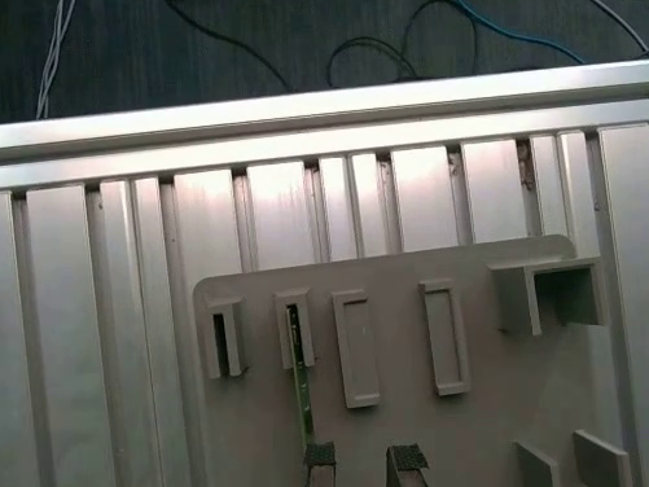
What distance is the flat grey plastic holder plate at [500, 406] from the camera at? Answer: The flat grey plastic holder plate at [500, 406] sits about 268 millimetres away.
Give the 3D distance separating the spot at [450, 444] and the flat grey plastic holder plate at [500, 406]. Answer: The distance is about 34 millimetres.
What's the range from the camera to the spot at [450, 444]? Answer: I'd say 266 millimetres.
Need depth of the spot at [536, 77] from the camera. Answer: About 292 millimetres from the camera.
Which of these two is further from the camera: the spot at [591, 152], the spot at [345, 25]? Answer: The spot at [345, 25] lies farther out.
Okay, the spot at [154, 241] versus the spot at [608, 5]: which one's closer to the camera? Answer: The nearer one is the spot at [154, 241].
